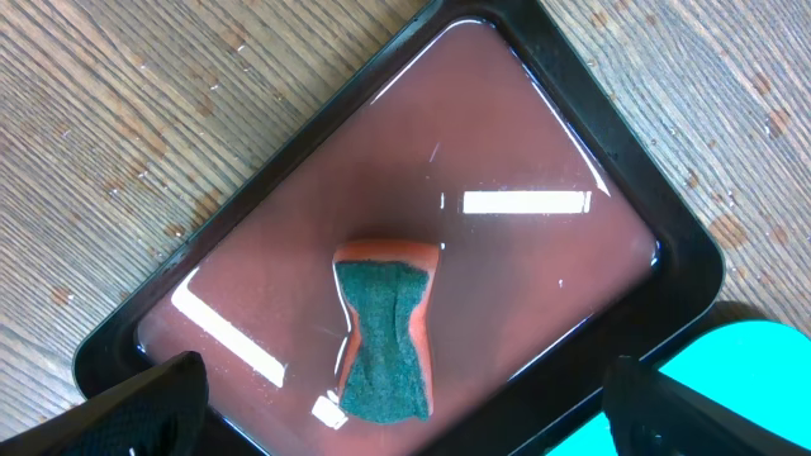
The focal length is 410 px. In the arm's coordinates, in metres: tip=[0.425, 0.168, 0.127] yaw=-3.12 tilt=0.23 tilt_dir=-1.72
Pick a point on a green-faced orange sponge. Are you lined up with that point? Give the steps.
Green-faced orange sponge: at (385, 331)
Where the gripper would land: (396, 249)
Error right in the picture ≈ -0.006 m
Error up in the picture ≈ -0.040 m
Picture right, in the arm's axes = (cos(yaw), sin(yaw)) = (cos(-3.12), sin(-3.12)) = (-1.000, -0.022)
Picture up, in the arm's axes = (-sin(yaw), cos(yaw)) = (0.022, -1.000)
Move = error right * picture right + error up * picture up = -0.006 * (-1.000, -0.022) + (-0.040) * (0.022, -1.000) = (0.005, 0.040) m
New position = tip + move = (0.425, 0.168) + (0.005, 0.040) = (0.430, 0.208) m
Length of the move = sqrt(0.005^2 + 0.040^2) = 0.040 m
Lined up (within 0.02 m)? 0.040 >= 0.02, so no
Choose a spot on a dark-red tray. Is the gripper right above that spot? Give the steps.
Dark-red tray: at (254, 241)
Where the gripper would land: (396, 249)
Error right in the picture ≈ -0.076 m
Error up in the picture ≈ -0.001 m
Picture right, in the arm's axes = (cos(yaw), sin(yaw)) = (cos(-3.12), sin(-3.12)) = (-1.000, -0.022)
Picture up, in the arm's axes = (-sin(yaw), cos(yaw)) = (0.022, -1.000)
Move = error right * picture right + error up * picture up = -0.076 * (-1.000, -0.022) + (-0.001) * (0.022, -1.000) = (0.076, 0.003) m
New position = tip + move = (0.425, 0.168) + (0.076, 0.003) = (0.501, 0.171) m
Length of the move = sqrt(0.076^2 + 0.003^2) = 0.076 m
Lined up (within 0.02 m)? 0.076 >= 0.02, so no
